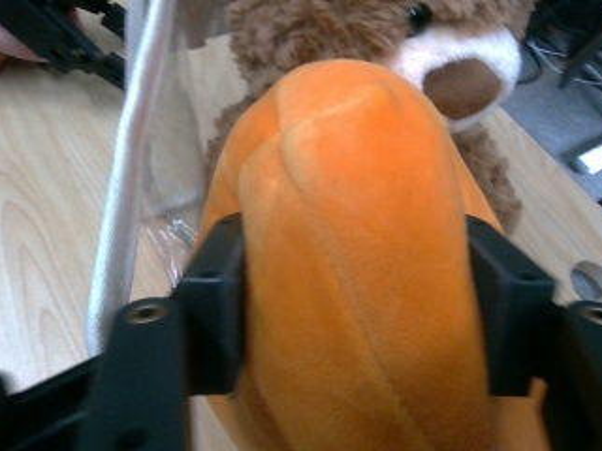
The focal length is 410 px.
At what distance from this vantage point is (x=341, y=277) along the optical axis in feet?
0.25

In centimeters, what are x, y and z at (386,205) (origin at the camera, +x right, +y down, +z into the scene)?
(1.7, -0.4, 8.0)

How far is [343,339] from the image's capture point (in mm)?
76

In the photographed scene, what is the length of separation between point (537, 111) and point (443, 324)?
1.69 meters

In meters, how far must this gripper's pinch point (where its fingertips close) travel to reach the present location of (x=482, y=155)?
0.15

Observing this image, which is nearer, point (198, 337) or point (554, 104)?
point (198, 337)

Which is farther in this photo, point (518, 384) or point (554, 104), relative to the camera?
point (554, 104)

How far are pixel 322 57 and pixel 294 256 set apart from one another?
0.08 metres

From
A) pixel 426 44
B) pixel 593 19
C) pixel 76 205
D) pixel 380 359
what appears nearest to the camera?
pixel 380 359

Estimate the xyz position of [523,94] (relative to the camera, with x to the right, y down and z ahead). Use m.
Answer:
(0.839, -0.492, 1.517)

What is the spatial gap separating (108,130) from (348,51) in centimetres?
26.8

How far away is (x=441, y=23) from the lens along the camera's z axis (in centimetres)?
13.4

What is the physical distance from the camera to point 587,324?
0.218ft

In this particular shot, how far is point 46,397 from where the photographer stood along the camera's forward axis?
0.06 meters

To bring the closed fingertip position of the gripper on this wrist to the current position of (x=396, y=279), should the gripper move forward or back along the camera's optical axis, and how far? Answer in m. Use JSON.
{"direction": "back", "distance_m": 0.034}

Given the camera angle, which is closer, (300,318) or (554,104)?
(300,318)

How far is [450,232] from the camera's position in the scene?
83 millimetres

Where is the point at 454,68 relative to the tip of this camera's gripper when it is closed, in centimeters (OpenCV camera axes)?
(4.2, -6.0, 2.5)

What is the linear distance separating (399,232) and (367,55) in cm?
8.0

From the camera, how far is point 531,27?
1.59m

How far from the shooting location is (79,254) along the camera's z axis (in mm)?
279

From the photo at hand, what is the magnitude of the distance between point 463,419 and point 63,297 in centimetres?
26.1

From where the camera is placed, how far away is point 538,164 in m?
0.42

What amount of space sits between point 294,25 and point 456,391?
11.9 centimetres

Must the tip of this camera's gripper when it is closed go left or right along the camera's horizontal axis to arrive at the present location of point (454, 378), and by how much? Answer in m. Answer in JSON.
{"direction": "right", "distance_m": 0.018}

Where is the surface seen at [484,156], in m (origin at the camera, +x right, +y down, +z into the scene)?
(0.103, -0.038, 0.227)

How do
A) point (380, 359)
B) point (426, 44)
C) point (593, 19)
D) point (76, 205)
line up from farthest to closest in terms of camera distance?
point (593, 19), point (76, 205), point (426, 44), point (380, 359)
